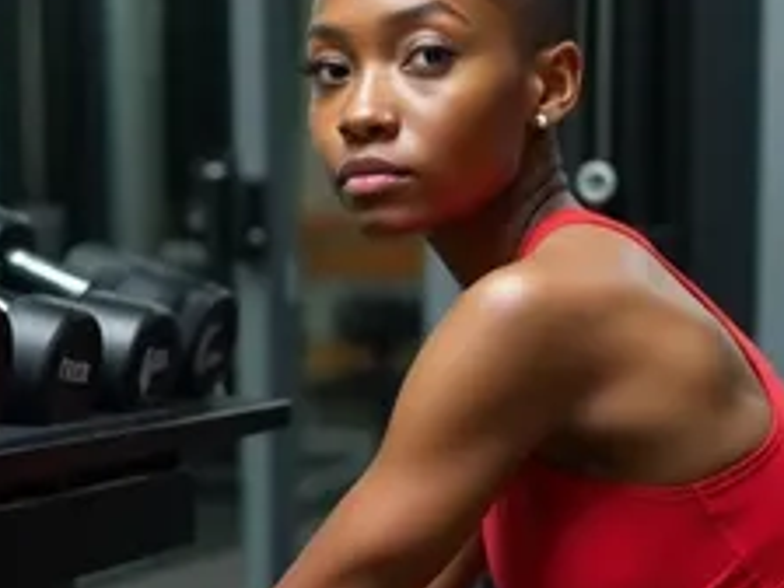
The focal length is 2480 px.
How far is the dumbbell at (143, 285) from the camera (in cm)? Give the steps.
Endpoints: (83, 244), (216, 393)
Physical size ≈ 17.6 cm
Size in the image = sqrt((216 - 83)^2 + (393 - 244)^2) = 200 px
Distance from the camera = focal length * physical size / size in the image = 2480 * 17.6 / 200 = 218.2 cm
